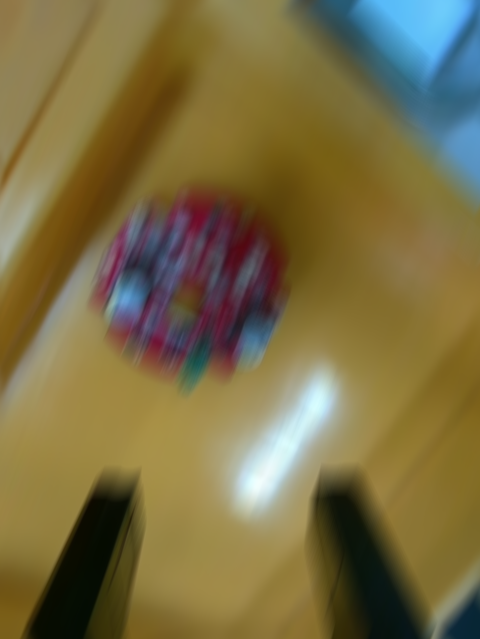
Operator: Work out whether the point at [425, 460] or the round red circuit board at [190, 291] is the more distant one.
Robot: point at [425, 460]
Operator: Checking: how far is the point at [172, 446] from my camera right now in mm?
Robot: 229
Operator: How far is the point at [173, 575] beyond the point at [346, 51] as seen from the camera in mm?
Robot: 79
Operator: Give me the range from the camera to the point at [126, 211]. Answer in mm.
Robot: 184
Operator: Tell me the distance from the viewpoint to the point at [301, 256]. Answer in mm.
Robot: 209
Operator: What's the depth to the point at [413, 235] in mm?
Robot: 203
